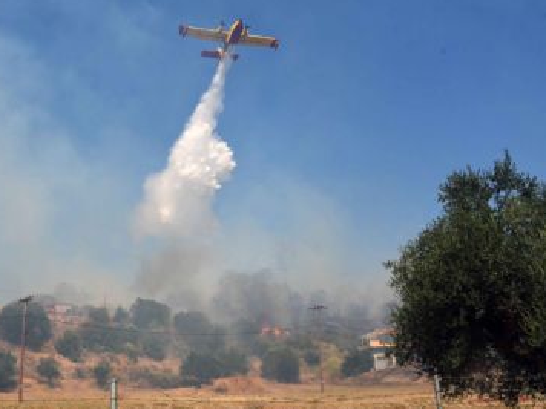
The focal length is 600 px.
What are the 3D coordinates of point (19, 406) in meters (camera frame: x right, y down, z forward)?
(-31.57, 25.12, 73.40)

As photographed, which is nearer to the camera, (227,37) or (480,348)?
(480,348)

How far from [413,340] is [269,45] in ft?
198

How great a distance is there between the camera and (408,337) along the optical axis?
879 inches

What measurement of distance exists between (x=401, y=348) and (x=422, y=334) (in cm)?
129

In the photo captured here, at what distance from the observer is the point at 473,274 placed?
20839mm

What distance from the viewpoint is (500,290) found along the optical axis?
2056 centimetres

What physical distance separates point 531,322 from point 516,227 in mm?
4286

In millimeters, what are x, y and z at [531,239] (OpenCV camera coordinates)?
(8316, 1093, 20969)

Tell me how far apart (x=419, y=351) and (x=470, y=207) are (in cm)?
634

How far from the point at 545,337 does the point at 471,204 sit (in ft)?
24.9

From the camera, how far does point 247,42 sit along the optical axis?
76.0 meters

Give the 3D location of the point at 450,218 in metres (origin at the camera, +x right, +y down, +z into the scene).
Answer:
(6.58, 0.47, 23.84)

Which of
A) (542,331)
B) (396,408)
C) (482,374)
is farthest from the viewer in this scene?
(396,408)

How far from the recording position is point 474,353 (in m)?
21.5

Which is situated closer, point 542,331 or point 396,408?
point 542,331

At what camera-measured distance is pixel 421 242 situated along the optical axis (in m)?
23.6

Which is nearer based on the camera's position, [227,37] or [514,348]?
[514,348]

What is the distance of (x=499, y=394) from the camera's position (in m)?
20.6

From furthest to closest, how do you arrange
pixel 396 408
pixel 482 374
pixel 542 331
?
pixel 396 408
pixel 482 374
pixel 542 331

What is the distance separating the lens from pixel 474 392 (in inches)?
814

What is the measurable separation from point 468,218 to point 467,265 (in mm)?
2005

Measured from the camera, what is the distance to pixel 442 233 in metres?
22.5
